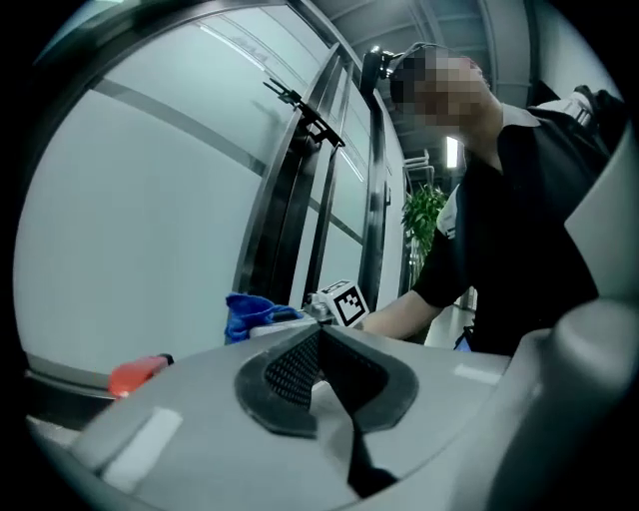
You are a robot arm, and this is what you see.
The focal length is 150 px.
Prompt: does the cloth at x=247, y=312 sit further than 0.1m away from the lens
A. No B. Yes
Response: B

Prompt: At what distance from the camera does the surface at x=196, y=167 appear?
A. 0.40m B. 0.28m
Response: B

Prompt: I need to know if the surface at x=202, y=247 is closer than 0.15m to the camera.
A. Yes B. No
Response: B

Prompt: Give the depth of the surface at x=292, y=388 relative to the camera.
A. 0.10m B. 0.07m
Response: B

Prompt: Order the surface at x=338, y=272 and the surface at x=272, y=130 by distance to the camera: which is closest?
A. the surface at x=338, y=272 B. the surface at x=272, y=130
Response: B

